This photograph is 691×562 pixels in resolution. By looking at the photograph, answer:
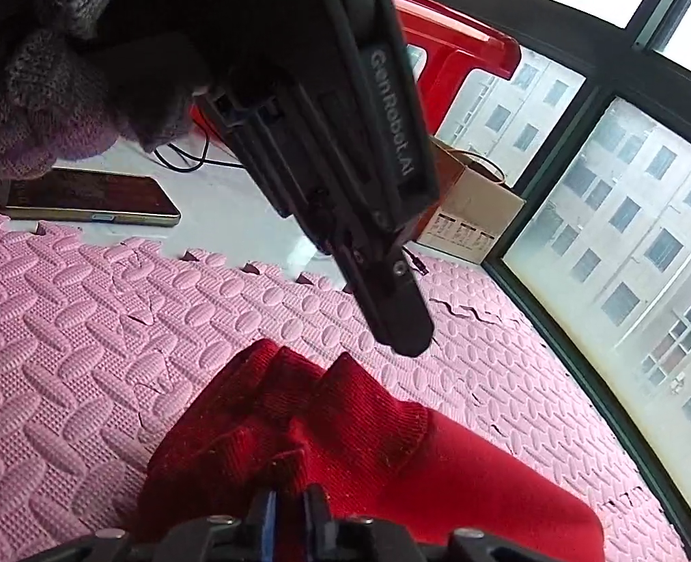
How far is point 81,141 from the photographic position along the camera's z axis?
0.12 metres

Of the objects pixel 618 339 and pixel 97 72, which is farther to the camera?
pixel 618 339

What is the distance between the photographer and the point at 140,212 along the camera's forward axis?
396 millimetres

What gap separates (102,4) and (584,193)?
83.1 cm

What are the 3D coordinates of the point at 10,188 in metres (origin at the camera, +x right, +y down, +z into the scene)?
(-0.252, -0.083, 0.326)

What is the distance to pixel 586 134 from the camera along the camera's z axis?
78.1 centimetres

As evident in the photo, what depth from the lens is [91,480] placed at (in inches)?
7.26

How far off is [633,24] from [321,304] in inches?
30.20

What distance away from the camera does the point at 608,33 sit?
2.430 feet

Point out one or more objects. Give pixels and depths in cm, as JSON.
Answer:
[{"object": "mat", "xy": [35, 379], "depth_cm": 20.9}, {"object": "red garment", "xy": [321, 420], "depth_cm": 18.9}, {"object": "phone", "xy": [89, 198], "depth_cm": 37.2}]

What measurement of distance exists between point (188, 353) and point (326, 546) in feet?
0.73

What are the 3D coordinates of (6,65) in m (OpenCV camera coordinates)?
(-0.075, -0.055, 0.092)

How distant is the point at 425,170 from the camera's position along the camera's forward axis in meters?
0.13

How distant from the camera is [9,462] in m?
0.17

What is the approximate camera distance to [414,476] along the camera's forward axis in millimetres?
190

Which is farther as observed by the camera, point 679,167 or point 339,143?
point 679,167

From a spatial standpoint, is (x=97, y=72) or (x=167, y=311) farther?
(x=167, y=311)

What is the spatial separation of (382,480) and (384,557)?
11.6cm
